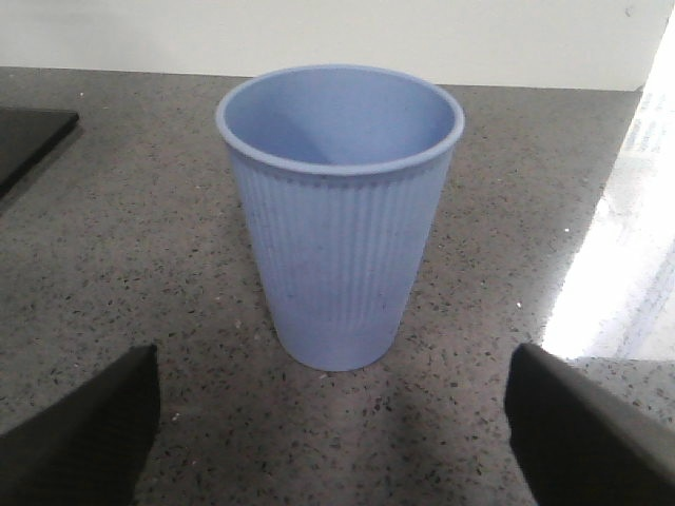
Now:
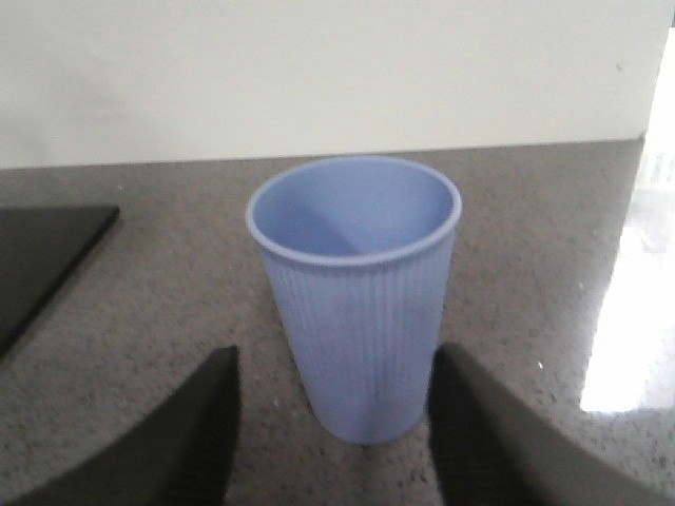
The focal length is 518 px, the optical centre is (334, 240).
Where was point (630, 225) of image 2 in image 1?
[620, 175]
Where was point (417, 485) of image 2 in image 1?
[381, 414]
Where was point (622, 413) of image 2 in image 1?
[600, 359]
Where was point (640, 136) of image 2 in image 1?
[638, 89]
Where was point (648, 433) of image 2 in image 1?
[623, 377]
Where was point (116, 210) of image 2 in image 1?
[75, 117]
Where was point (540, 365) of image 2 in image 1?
[519, 304]
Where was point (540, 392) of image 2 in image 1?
[516, 330]
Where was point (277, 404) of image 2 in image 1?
[239, 326]
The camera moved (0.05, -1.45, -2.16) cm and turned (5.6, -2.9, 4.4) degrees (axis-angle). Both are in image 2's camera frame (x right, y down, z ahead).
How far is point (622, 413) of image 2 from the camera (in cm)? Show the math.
Same point in image 1: (600, 359)
Lens distortion: small
Without the rotation = (600, 359) rotated by (-5.6, 2.9, -4.4) degrees = (653, 395)
Disparity in x = 653 - 622 = 31 px
Pixels from centre = 653 - 334 = 319 px
Depth = (focal length * move right - pixels from centre * move ahead) / disparity = (518 * 0.05 - 319 * (-2.16)) / 31 = (25.9 - (-689.04)) / 31 = 714.94 / 31 = 23.1 cm
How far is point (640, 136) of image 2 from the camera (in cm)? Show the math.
Same point in image 1: (638, 89)
Lens distortion: small
Without the rotation = (638, 89) rotated by (-5.6, 2.9, -4.4) degrees = (655, 115)
Disparity in y = 115 - 136 = -21 px
Pixels from centre = 115 - 240 = -125 px
Depth = (focal length * move down - pixels from centre * move ahead) / disparity = (518 * (-1.45) - (-125) * (-2.16)) / (-21) = (-751.1 - 270) / (-21) = -1021.1 / (-21) = 48.6 cm
